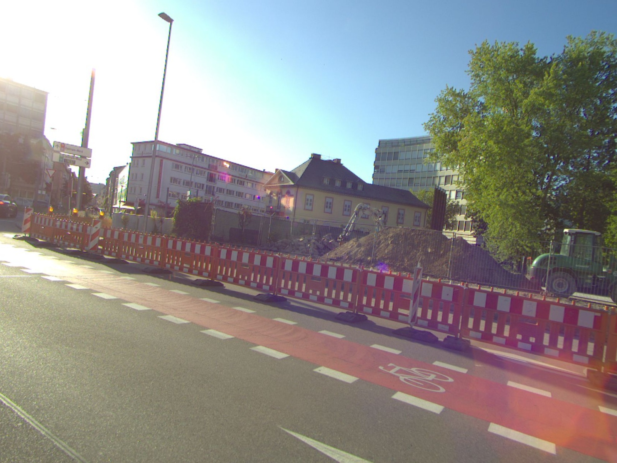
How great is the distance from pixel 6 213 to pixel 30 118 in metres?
49.2

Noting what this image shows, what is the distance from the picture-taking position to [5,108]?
63.8m

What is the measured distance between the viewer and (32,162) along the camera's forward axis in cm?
6036

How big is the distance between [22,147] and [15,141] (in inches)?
188

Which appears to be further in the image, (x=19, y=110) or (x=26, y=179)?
(x=19, y=110)

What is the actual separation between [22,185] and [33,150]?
828cm

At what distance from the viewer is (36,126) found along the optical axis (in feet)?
219

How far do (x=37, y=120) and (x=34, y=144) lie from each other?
264 inches

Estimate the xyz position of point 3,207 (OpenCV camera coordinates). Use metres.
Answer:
(-21.79, -1.56, 27.48)

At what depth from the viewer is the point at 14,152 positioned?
5977 centimetres

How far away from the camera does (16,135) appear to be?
61.3 m

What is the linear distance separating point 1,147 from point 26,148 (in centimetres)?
682

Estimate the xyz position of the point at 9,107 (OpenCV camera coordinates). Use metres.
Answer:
(-49.47, -19.44, 64.09)

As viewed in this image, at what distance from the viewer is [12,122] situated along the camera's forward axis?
212 ft

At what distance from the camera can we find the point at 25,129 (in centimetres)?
6545

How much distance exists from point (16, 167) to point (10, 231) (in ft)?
164

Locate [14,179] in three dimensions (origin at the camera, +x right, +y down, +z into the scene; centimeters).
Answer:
(-4525, -752, 5932)

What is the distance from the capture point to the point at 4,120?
6372 centimetres

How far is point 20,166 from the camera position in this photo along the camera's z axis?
60.0 m
